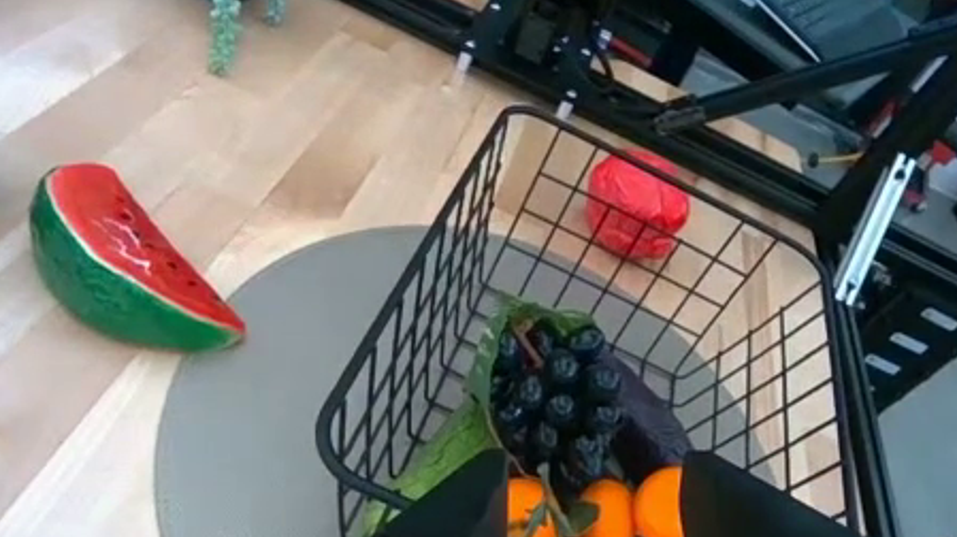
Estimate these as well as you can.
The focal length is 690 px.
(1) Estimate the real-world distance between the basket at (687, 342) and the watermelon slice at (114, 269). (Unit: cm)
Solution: 39.4 cm
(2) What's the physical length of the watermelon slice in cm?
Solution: 11.3 cm
